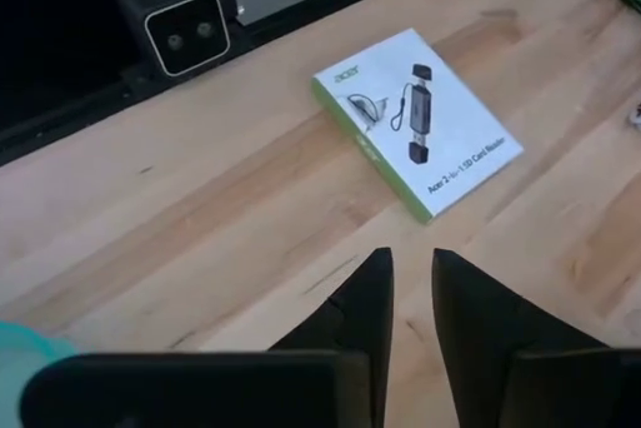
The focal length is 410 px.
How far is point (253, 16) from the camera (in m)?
0.282
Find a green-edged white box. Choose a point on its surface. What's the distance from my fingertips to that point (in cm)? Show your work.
Where the fingertips would meet: pixel (421, 268), depth ≈ 10.9 cm
Green-edged white box: pixel (435, 140), depth ≈ 24.8 cm
Ahead = object depth − fingertip depth = 24.8 − 10.9 = 13.9 cm
Right of the fingertips ≈ 2.2 cm
Down from the fingertips ≈ -5.4 cm
Straight-line distance = √(ahead² + right² + down²) = √(13.9² + 2.2² + (-5.4)²) = 15.1 cm
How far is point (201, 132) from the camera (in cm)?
24.2
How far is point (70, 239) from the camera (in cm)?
20.5
